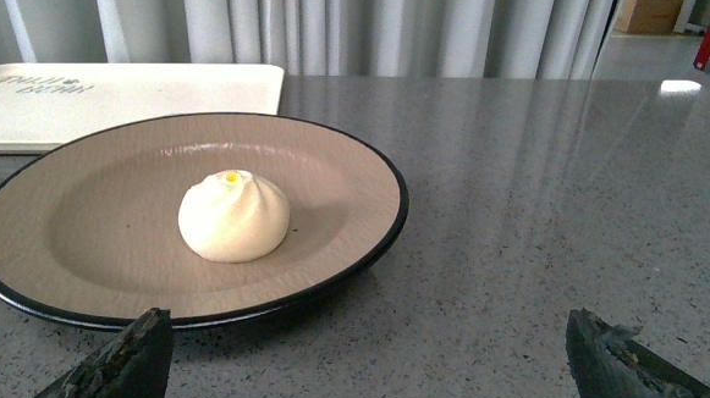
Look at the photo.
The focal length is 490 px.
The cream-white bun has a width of 5.7 centimetres.
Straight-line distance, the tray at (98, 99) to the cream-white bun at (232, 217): 40.5 centimetres.
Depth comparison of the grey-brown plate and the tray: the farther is the tray.
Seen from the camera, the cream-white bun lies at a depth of 23.8 centimetres.
